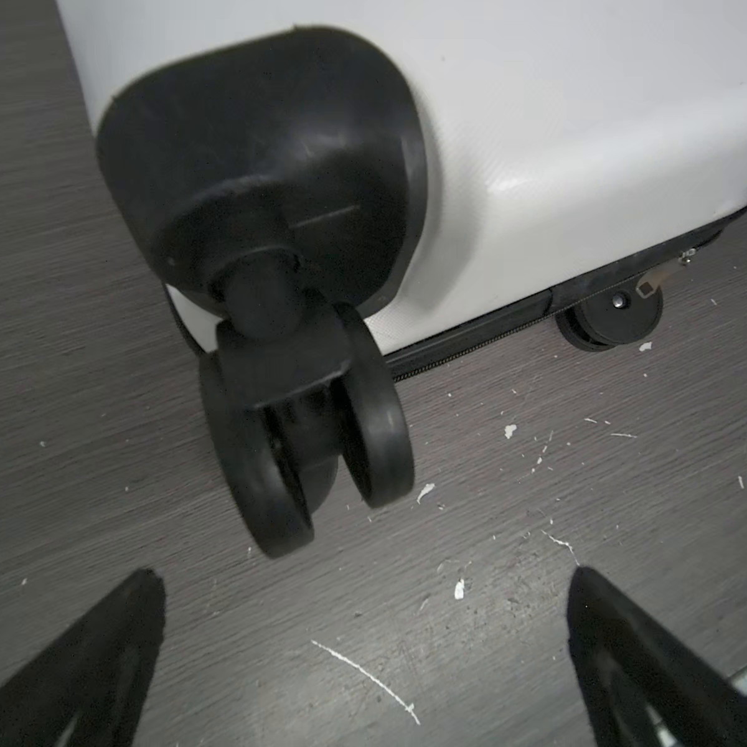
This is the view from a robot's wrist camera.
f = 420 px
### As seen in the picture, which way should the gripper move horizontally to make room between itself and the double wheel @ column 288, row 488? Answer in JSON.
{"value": "right"}

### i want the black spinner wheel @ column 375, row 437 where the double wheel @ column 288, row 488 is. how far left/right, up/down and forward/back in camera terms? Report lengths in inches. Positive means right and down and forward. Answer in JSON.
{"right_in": -0.8, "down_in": 0.5, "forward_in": 0.1}

